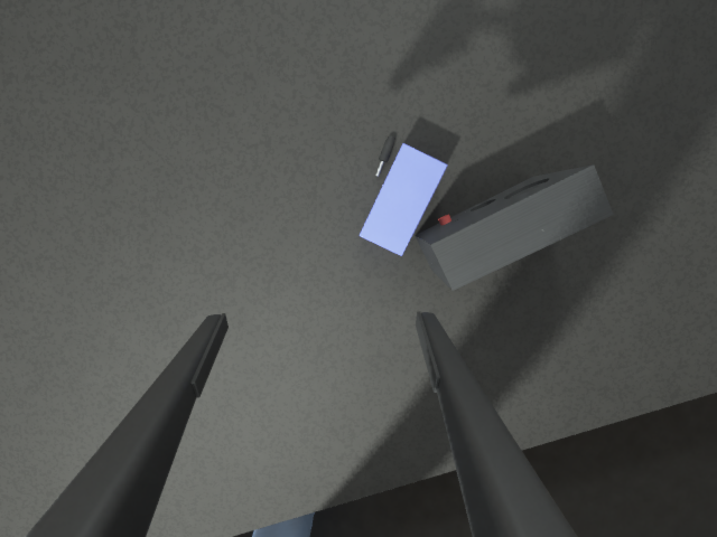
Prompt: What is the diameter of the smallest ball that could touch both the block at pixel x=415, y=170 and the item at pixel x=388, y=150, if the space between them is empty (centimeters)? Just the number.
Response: 0.6

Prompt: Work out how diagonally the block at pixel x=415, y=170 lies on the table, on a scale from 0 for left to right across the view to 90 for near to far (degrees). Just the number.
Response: 65

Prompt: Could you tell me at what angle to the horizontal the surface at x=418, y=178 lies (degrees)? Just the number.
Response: 0

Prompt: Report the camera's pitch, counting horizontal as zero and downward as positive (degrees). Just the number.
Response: 80

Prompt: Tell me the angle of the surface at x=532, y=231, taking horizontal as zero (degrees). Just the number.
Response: 0

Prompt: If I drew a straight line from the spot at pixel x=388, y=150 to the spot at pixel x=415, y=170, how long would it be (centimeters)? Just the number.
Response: 5.4

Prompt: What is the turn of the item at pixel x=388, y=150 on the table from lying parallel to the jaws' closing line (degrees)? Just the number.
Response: 69

